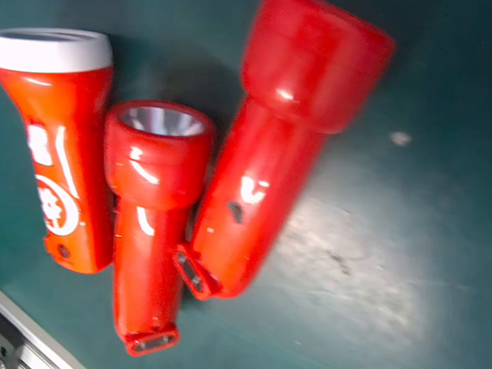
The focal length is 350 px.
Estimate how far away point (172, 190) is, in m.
0.145
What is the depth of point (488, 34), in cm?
12.3
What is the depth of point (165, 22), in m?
0.163
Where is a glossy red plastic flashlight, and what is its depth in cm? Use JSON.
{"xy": [316, 53], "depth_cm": 10.7}
